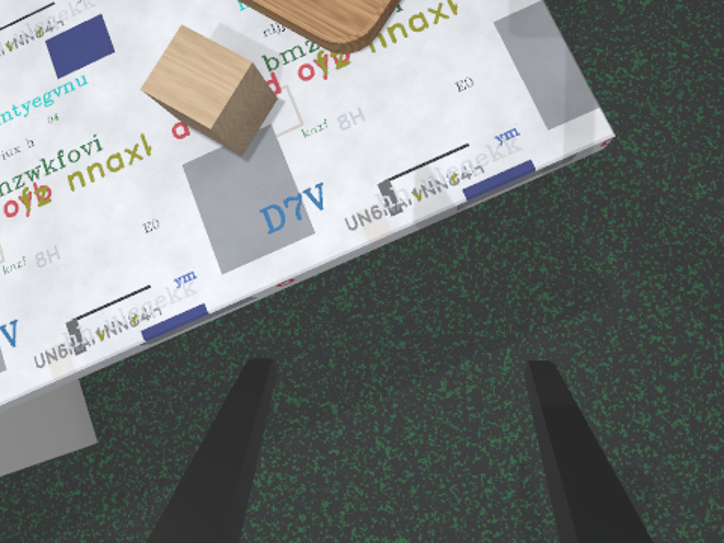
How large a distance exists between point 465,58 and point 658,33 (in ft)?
3.72

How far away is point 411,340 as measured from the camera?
1.15 metres

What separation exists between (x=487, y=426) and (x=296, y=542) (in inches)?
21.64

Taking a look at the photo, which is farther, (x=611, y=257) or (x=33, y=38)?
(x=611, y=257)

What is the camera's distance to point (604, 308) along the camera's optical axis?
1.08 m

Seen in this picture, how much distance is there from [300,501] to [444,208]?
1.04 meters

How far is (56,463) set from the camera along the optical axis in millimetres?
1265

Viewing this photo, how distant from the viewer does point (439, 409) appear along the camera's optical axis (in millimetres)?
1120

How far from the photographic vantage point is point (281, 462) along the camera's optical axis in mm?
1169

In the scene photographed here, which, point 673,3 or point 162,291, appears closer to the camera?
point 162,291

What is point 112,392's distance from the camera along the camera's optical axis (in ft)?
4.15

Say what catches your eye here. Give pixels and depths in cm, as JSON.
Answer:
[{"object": "block", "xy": [211, 89], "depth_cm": 32.4}]

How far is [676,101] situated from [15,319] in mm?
1374

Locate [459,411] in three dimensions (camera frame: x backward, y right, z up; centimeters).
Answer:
(-111.2, 24.1, -34.1)

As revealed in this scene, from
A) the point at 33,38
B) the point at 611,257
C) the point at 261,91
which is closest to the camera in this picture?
the point at 261,91

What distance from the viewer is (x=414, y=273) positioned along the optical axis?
1170 millimetres

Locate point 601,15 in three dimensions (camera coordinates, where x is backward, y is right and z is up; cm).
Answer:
(-116.9, 62.8, 66.9)

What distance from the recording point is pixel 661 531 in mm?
1008
